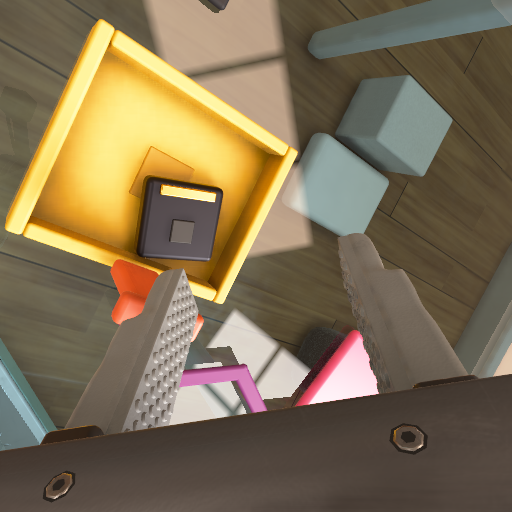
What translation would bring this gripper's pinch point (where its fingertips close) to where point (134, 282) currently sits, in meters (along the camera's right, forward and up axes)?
(-0.060, 0.042, -0.005)

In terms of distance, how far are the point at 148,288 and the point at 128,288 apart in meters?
0.010

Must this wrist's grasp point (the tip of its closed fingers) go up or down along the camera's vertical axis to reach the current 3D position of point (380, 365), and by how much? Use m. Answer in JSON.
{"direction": "down", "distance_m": 0.017}

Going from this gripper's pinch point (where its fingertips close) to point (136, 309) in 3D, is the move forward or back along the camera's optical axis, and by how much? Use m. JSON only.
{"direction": "forward", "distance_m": 0.019}

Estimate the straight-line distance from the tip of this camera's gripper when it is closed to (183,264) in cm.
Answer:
12.7

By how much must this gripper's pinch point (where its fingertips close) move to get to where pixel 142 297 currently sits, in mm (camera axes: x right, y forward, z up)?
(-51, 22, -10)

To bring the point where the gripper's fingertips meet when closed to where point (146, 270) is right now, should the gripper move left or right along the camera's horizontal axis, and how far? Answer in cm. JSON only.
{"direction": "left", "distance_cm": 6.2}

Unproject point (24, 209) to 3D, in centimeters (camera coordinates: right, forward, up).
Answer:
(-11.1, 20.0, 2.2)

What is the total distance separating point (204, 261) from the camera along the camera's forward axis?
0.262 meters

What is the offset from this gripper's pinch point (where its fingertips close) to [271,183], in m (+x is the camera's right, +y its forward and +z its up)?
(0.007, 0.108, 0.053)

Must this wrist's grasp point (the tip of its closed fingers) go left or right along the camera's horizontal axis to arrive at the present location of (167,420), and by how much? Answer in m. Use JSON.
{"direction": "left", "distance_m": 0.027}

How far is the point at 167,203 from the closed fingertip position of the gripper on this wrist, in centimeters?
10.8

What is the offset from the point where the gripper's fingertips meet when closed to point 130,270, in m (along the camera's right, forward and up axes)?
(-0.067, 0.057, 0.000)

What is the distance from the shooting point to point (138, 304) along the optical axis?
0.564 ft

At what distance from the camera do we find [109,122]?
0.736 ft

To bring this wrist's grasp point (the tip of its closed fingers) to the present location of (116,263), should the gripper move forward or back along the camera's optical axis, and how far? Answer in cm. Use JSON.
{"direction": "forward", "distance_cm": 6.4}

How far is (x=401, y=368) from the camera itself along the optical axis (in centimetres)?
8.4

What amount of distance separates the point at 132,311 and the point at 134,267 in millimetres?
52

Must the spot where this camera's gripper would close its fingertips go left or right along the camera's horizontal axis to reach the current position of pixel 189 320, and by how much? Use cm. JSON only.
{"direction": "left", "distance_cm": 2.6}
